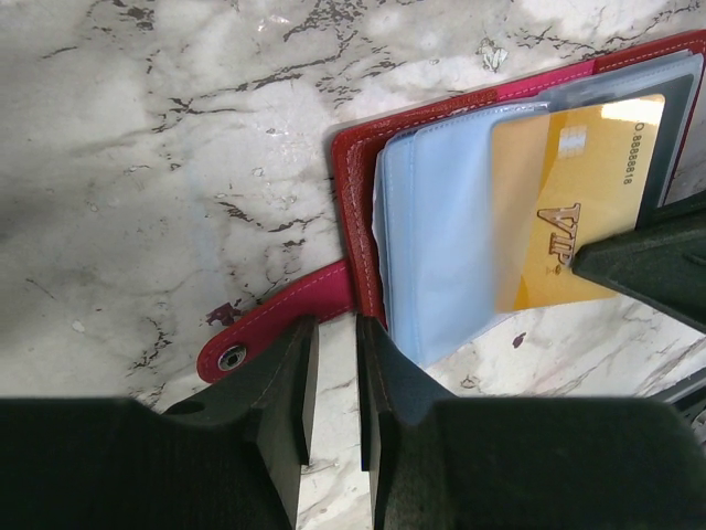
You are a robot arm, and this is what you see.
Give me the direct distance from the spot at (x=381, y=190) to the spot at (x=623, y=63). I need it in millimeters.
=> Approx. 107 mm
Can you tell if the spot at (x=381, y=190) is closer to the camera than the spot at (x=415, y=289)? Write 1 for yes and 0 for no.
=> 1
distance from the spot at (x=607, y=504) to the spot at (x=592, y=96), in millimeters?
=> Approx. 151 mm
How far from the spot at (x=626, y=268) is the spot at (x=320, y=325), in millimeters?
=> Approx. 119 mm
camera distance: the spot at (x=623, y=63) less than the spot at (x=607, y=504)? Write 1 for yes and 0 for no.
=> 0
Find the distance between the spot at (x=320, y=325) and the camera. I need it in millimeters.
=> Approx. 156 mm
